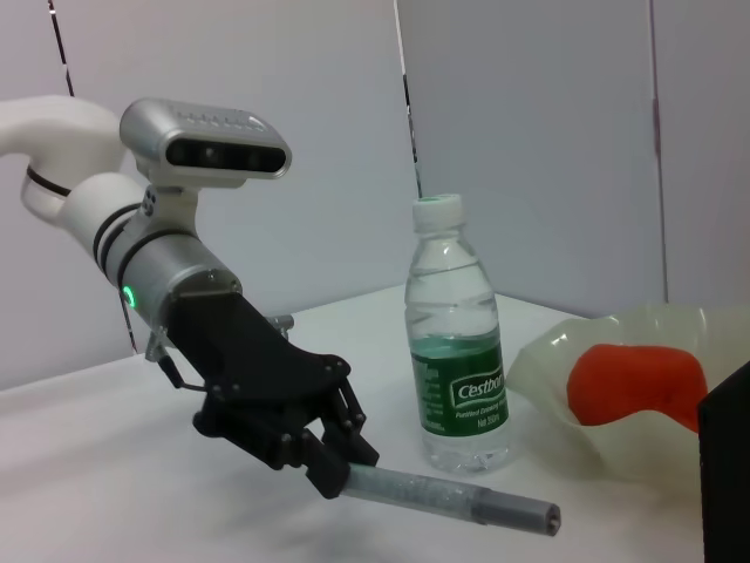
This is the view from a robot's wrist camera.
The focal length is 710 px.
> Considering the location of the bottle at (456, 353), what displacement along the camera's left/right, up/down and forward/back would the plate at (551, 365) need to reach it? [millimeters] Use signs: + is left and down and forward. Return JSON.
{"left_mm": 76, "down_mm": -16, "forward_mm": -78}
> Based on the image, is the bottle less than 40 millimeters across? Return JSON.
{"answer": false}
